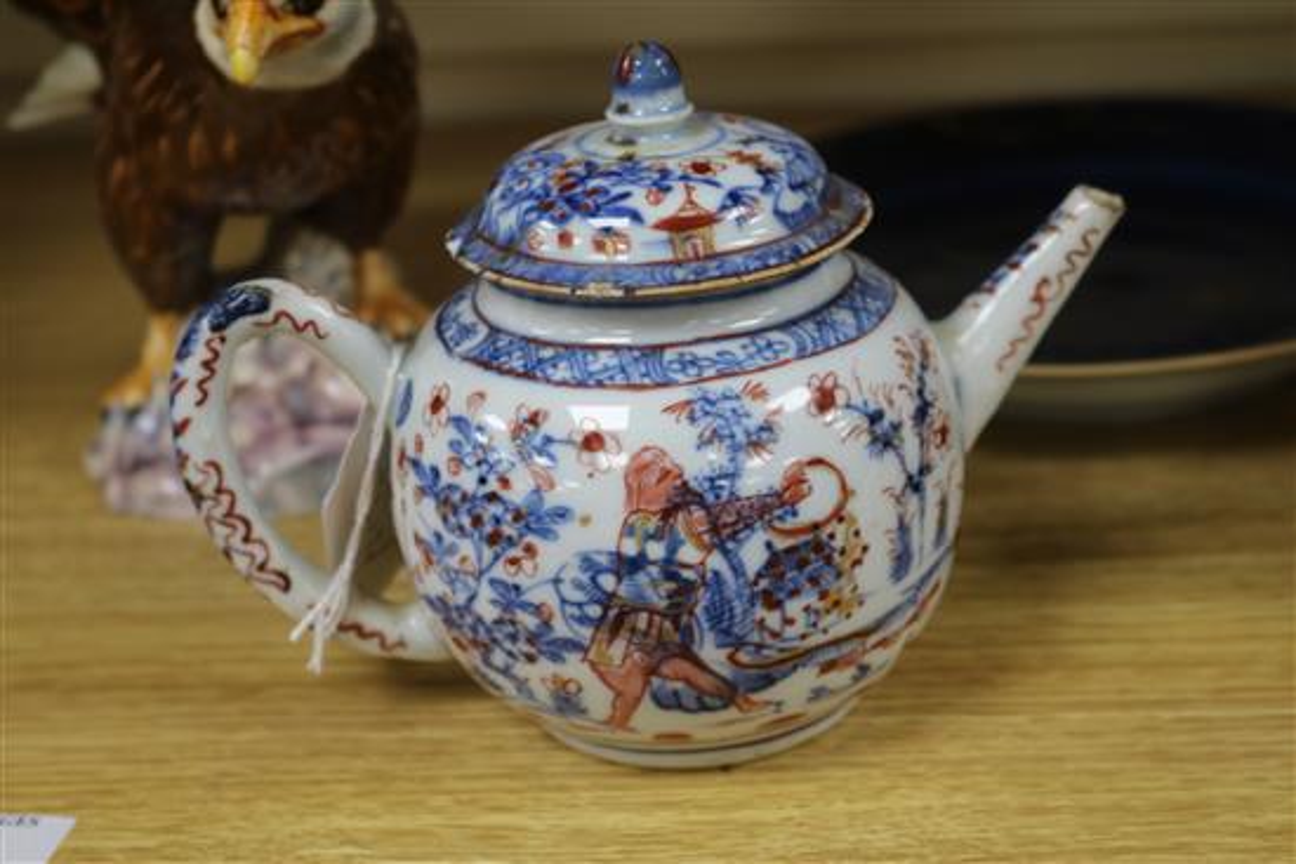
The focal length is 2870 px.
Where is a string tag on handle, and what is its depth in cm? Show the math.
Pixel: (354, 521)
Edge pixels: (312, 672), (397, 347)
Span in the image = sqrt((397 - 312)^2 + (672 - 347)^2) = 336 px
Physical span: about 6.9 cm
Depth = focal length * physical span / span in the image = 2870 * 6.9 / 336 = 58.9 cm
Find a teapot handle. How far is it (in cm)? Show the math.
Pixel: (229, 479)
Edge pixels: (229, 290), (352, 643)
Span in the image = sqrt((352 - 229)^2 + (643 - 290)^2) = 374 px
Physical span: about 7.5 cm
Depth = focal length * physical span / span in the image = 2870 * 7.5 / 374 = 57.6 cm
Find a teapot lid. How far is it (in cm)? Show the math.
Pixel: (656, 198)
Edge pixels: (448, 236), (858, 189)
Span in the image = sqrt((858 - 448)^2 + (236 - 189)^2) = 413 px
Physical span: about 7.8 cm
Depth = focal length * physical span / span in the image = 2870 * 7.8 / 413 = 54.2 cm
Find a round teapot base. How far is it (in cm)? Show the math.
Pixel: (703, 752)
Edge pixels: (550, 733), (849, 712)
Span in the image = sqrt((849 - 550)^2 + (733 - 712)^2) = 300 px
Physical span: about 6.1 cm
Depth = focal length * physical span / span in the image = 2870 * 6.1 / 300 = 58.4 cm
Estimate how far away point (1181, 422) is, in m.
0.726
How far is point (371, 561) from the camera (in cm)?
60.5
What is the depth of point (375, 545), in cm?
60.4
